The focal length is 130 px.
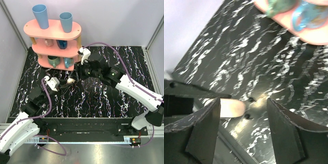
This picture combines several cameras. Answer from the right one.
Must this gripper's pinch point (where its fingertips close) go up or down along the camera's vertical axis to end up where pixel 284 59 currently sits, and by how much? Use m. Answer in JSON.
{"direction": "up", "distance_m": 0.099}

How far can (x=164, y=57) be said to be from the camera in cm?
62.6

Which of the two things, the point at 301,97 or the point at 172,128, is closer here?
the point at 172,128

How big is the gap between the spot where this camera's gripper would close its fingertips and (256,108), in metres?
0.317

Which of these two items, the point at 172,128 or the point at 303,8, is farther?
the point at 303,8

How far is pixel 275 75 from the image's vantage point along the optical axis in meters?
0.457

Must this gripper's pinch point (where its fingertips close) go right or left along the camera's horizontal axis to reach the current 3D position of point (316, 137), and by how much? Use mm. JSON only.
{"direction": "right", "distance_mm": 28}

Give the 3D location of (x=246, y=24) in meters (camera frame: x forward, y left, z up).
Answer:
(0.549, -0.001, 0.234)

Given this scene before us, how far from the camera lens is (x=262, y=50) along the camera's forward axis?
0.496m

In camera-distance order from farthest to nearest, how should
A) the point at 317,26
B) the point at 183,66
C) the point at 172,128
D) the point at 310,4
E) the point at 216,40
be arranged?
the point at 183,66, the point at 216,40, the point at 317,26, the point at 310,4, the point at 172,128

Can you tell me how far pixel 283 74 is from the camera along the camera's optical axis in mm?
449

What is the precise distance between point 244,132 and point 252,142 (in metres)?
0.040

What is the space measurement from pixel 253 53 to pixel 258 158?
1.184ft

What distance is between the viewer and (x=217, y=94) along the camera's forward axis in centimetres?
19.4

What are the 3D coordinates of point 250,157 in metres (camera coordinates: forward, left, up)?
(0.425, -0.016, -0.245)

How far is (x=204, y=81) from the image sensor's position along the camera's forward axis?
560 mm

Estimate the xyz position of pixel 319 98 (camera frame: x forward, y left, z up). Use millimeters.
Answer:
(394, -215, -50)

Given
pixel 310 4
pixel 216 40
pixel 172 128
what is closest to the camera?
pixel 172 128

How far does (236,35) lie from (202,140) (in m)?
0.524

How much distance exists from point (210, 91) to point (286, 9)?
0.385 meters

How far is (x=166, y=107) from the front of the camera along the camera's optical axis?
0.189 metres

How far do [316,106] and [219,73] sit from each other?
365mm

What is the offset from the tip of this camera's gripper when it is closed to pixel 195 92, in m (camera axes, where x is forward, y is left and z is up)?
(0.036, 0.067, 0.007)

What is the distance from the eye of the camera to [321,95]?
39.3 cm

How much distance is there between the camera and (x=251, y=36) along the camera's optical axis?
0.527m

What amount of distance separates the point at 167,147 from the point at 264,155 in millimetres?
423

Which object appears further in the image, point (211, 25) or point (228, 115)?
point (211, 25)
